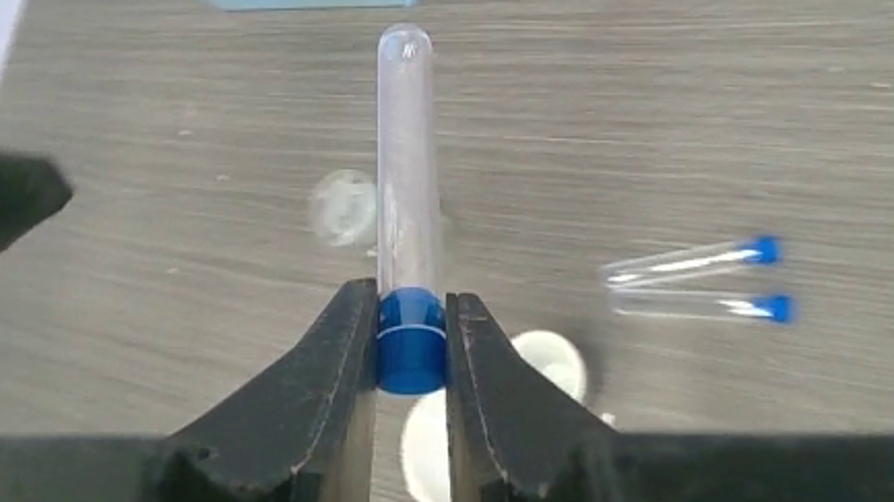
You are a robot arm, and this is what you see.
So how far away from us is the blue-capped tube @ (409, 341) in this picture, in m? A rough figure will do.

0.14 meters

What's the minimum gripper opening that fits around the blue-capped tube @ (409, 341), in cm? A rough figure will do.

1 centimeter

